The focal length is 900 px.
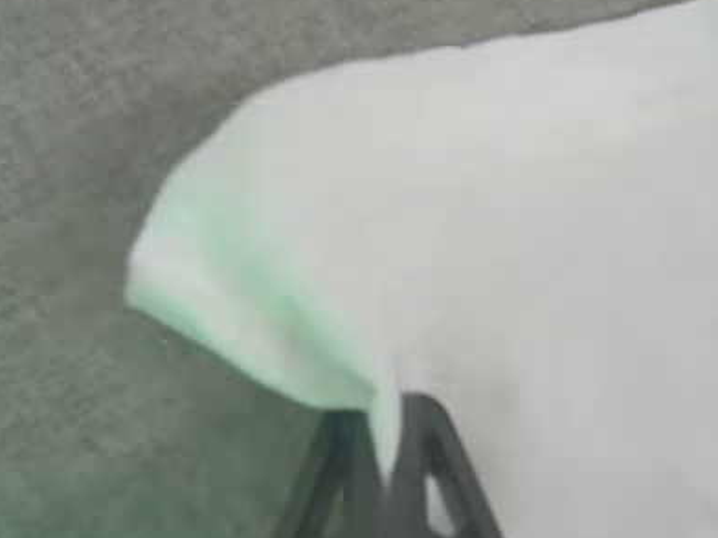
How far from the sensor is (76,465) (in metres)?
0.11

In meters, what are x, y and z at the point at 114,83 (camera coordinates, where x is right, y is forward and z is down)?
(-0.034, 0.128, -0.026)

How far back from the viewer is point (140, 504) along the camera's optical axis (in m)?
0.11

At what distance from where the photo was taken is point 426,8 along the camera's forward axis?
0.15 m

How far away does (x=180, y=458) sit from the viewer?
4.50 inches

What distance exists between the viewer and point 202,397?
0.384 feet

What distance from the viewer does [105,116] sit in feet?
0.41

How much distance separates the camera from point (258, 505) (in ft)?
0.38

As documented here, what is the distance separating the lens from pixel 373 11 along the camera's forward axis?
0.14 metres

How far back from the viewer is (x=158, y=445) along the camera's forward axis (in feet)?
0.37

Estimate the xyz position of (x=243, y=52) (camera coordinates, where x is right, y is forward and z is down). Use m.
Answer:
(-0.017, 0.135, -0.033)
